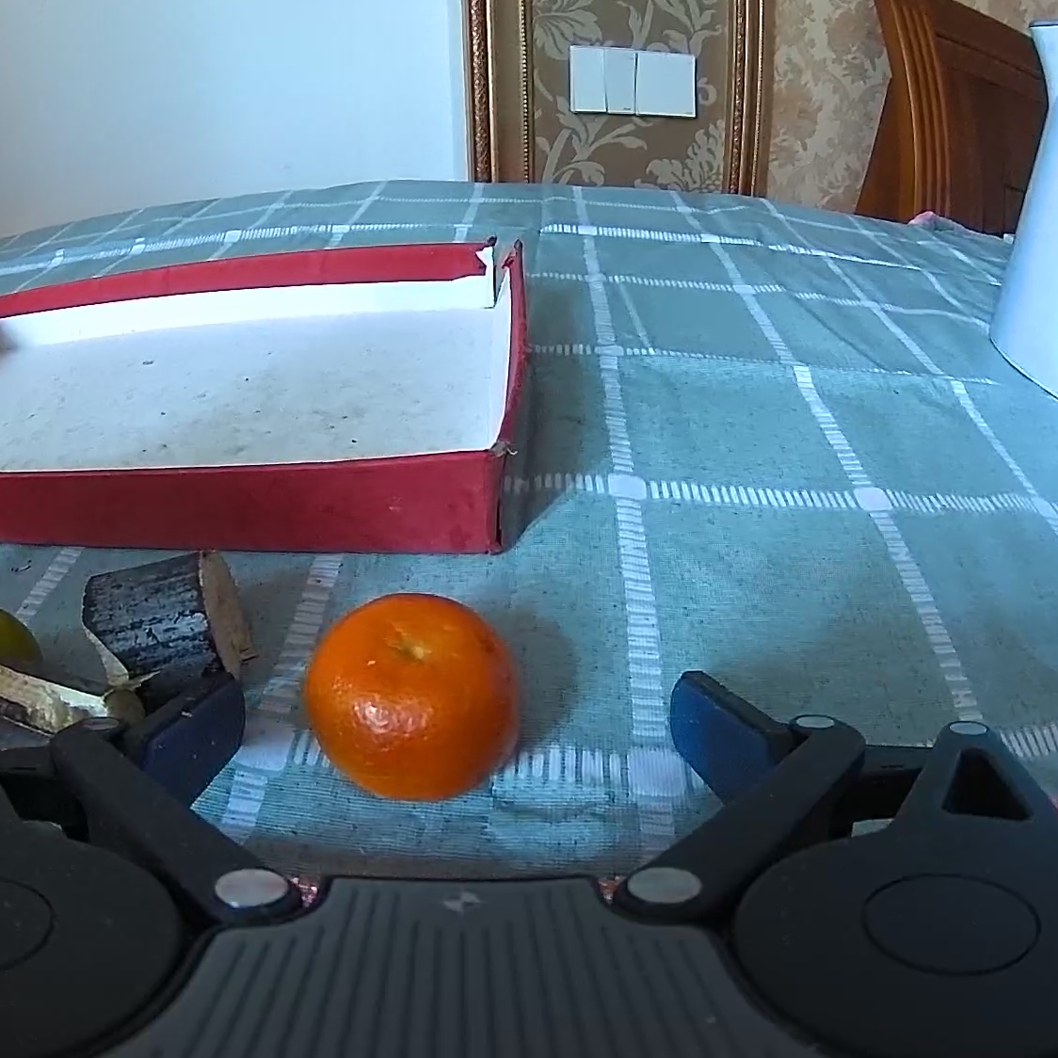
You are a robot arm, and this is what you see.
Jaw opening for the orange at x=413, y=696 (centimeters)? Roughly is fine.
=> 4 centimeters.
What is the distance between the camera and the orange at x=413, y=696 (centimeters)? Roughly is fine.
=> 13 centimeters.
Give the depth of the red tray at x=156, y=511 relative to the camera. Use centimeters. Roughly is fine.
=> 19 centimeters.
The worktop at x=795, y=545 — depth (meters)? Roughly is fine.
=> 0.20 meters.
